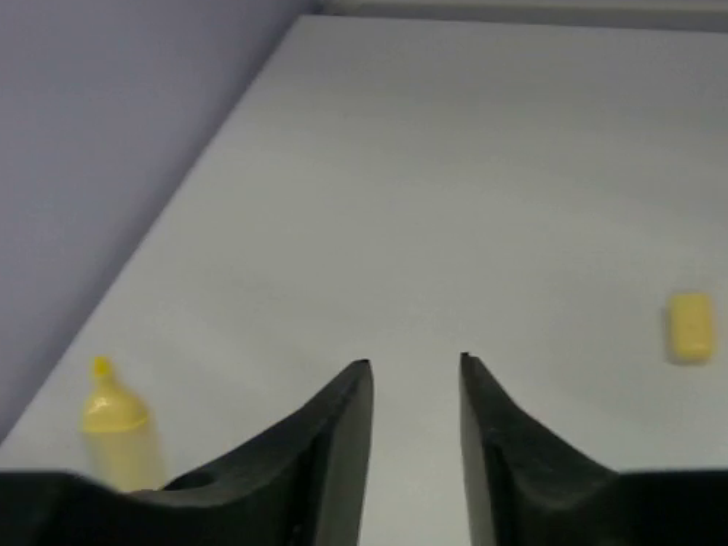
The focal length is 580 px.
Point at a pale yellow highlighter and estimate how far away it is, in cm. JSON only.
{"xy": [689, 307], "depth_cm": 35.7}
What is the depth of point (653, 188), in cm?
41.3
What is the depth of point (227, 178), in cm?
65.9
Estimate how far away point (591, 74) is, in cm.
48.8
